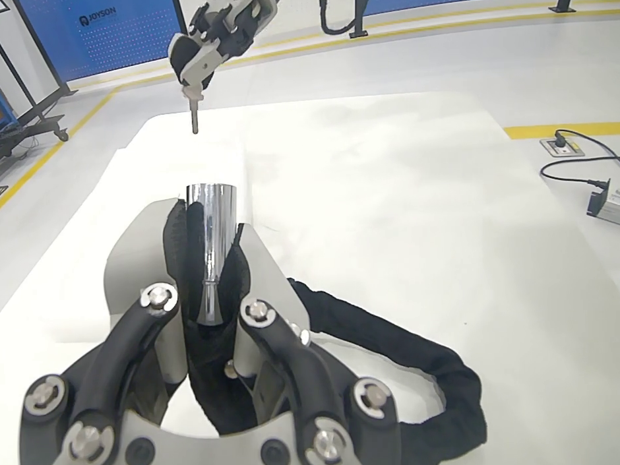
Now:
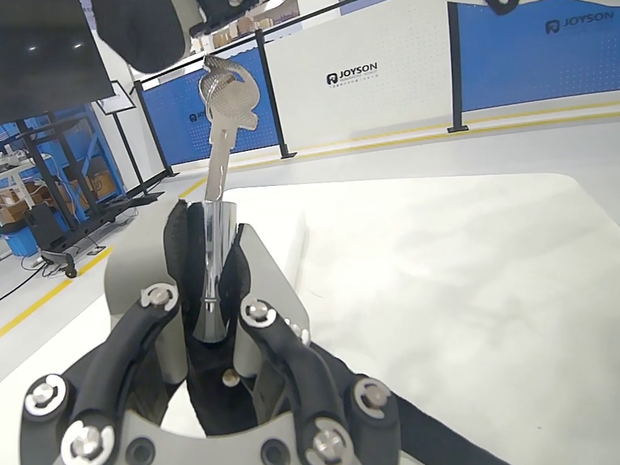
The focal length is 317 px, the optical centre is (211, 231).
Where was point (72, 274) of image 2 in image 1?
out of view
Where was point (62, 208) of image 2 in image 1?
out of view
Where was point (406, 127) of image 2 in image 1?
[312, 32]
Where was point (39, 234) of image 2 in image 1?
out of view
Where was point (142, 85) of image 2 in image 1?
out of view
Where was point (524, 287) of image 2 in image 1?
[439, 204]
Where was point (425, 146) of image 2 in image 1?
[330, 53]
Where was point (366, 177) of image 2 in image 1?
[277, 87]
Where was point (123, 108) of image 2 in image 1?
out of view
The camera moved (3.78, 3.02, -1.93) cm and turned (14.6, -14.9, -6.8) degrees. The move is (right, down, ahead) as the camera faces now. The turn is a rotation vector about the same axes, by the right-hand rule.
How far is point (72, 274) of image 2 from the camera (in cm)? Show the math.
Same point in image 1: out of view, so can't triangulate
Depth: about 207.8 cm
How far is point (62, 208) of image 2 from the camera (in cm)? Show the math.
Same point in image 1: out of view, so can't triangulate
Depth: about 236.0 cm
